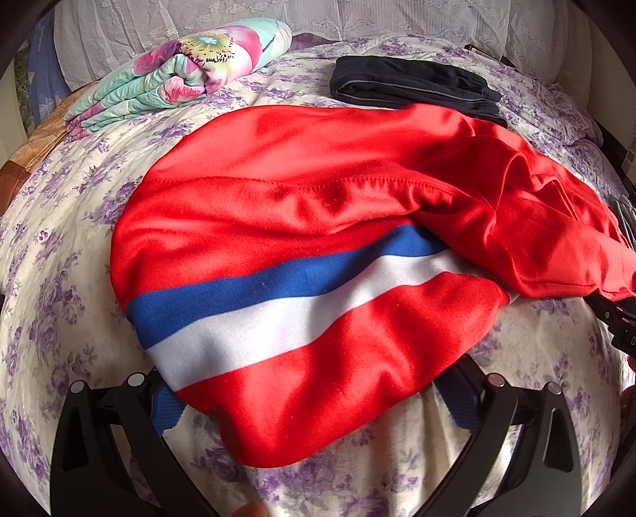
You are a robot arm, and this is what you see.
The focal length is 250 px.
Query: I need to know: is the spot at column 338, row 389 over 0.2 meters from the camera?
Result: nope
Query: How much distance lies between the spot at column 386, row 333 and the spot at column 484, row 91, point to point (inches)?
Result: It's about 15.9 inches.
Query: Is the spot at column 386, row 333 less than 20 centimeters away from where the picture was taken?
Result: yep
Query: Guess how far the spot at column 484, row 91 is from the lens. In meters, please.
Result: 0.239 meters, roughly.
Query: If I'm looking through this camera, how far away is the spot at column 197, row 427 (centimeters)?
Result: The depth is 7.4 centimeters.
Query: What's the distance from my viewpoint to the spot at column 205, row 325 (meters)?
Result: Maybe 0.065 meters.
